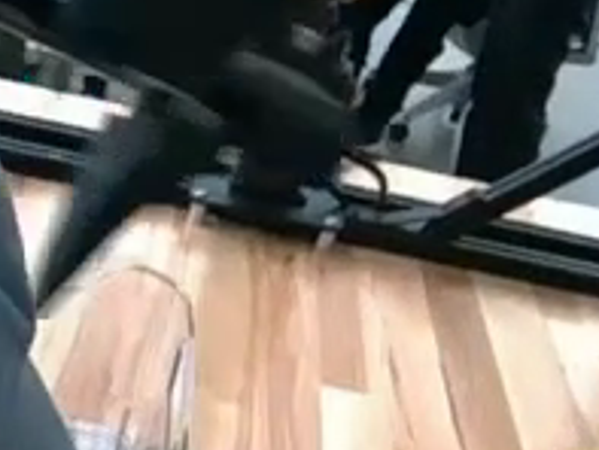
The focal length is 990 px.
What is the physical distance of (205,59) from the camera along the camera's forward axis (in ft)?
0.842

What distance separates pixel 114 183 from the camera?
1.037ft

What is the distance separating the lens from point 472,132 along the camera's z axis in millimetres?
2417

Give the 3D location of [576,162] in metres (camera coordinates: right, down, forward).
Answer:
(0.216, -0.047, 0.834)

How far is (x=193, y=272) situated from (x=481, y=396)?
231 millimetres

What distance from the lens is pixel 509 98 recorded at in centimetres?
232.7

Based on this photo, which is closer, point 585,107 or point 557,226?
point 557,226

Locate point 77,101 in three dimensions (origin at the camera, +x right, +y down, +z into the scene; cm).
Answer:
(-21.9, -12.1, 96.6)

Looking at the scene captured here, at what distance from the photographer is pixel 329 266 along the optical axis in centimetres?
81.8

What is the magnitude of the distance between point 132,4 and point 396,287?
592 millimetres

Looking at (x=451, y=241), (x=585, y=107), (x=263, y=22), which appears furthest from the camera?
(x=585, y=107)

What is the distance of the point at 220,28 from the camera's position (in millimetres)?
254

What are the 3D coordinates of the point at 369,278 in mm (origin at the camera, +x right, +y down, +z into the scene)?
(54, 45, 819)

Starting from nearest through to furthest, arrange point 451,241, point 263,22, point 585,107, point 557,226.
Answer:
point 263,22
point 451,241
point 557,226
point 585,107

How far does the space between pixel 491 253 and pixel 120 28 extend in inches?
26.42

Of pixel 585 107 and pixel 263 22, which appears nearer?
pixel 263 22

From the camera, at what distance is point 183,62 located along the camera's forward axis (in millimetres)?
257

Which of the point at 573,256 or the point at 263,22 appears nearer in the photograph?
the point at 263,22

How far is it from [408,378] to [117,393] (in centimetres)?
21.7

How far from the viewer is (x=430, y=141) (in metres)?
3.103

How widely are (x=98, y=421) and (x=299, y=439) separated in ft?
0.413

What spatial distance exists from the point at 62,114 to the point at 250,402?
16.23 inches

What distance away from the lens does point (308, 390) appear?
658mm
